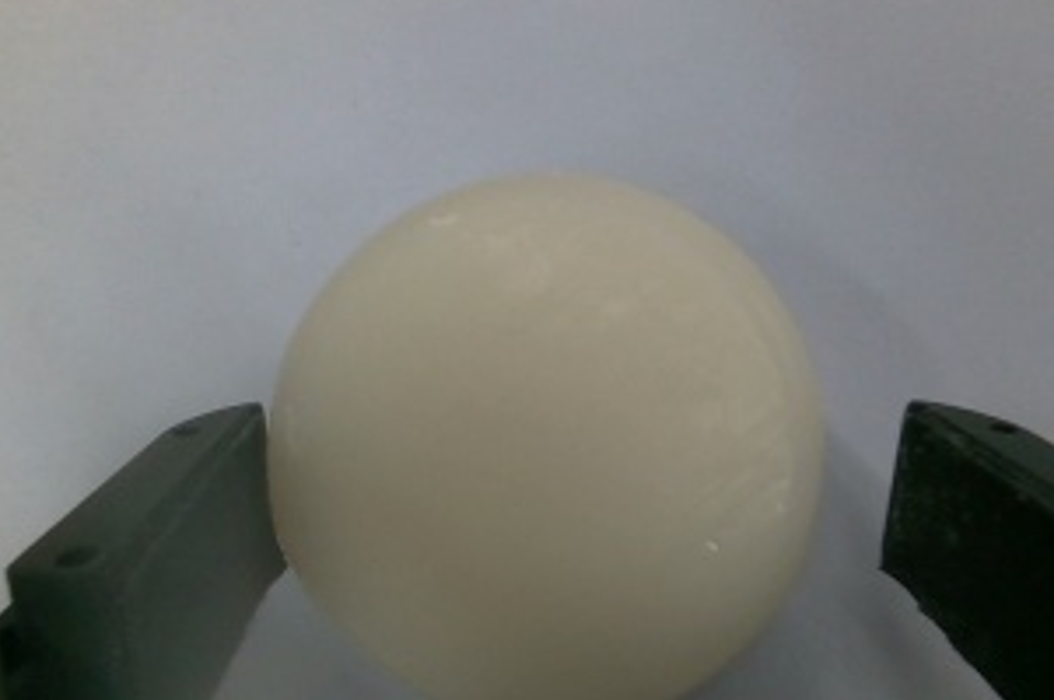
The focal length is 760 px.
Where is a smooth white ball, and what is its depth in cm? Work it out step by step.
Pixel: (544, 435)
Opposite edges: (356, 256), (745, 644)
Size in the image = √((745 − 356)² + (644 − 256)²) = 549 px
Physical size ≈ 6.5 cm
Distance from the camera = focal length × physical size ÷ size in the image = 760 × 6.5 ÷ 549 = 9.0 cm
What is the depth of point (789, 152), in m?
0.121
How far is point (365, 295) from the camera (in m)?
0.091
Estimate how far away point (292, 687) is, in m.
0.124
